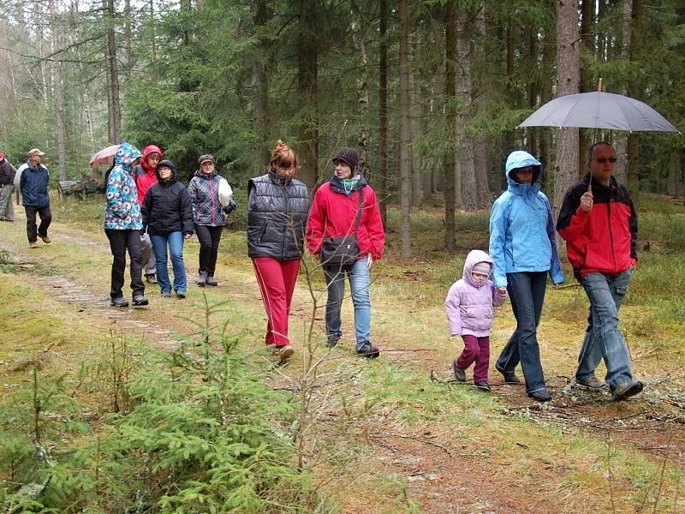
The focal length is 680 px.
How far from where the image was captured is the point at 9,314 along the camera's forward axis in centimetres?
789

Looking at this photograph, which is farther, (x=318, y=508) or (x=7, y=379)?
(x=7, y=379)

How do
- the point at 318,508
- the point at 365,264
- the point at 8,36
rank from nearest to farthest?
1. the point at 318,508
2. the point at 365,264
3. the point at 8,36

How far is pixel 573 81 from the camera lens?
11109 millimetres

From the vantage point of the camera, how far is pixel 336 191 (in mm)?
6984

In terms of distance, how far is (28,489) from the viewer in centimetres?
304

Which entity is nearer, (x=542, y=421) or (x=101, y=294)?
(x=542, y=421)

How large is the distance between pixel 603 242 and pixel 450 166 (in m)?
10.3

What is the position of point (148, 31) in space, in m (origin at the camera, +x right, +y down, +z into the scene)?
(-6.89, -8.02, 24.03)

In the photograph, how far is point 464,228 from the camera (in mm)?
21266

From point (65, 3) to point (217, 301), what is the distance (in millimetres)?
32965

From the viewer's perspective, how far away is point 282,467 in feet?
10.1

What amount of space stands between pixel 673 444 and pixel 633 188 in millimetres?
12022

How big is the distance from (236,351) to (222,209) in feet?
25.0

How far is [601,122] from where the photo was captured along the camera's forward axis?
5672 mm

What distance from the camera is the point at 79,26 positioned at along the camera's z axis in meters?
31.1

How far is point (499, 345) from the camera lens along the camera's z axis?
815cm

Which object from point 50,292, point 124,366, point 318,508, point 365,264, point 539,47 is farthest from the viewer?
point 539,47

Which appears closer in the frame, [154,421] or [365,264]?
[154,421]

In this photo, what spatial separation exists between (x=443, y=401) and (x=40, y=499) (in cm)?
326

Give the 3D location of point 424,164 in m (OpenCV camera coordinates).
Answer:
(2.00, -2.25, 16.52)

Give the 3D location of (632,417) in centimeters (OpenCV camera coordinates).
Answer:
(235, 130, 548)

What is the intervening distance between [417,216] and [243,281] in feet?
49.5
